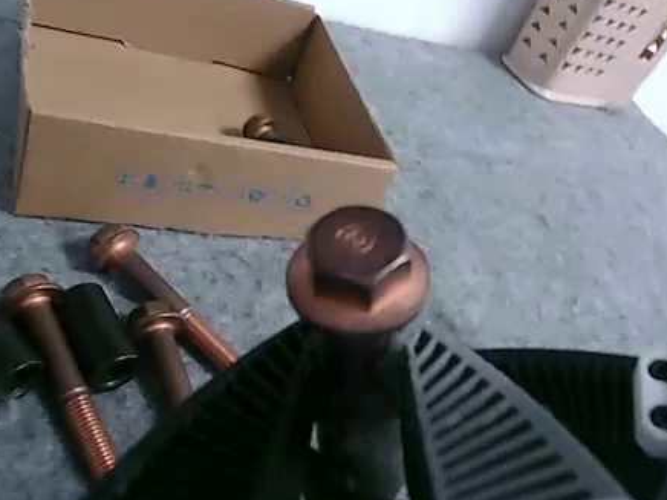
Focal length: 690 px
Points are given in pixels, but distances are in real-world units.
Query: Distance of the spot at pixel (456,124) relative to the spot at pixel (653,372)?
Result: Roughly 35 cm
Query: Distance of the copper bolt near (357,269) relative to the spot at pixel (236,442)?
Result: Roughly 3 cm
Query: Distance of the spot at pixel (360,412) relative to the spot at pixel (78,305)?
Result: Roughly 14 cm
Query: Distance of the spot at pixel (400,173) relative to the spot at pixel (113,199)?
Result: Roughly 17 cm
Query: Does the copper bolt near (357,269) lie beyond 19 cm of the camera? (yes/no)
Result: No
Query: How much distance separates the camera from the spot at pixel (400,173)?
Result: Roughly 39 cm
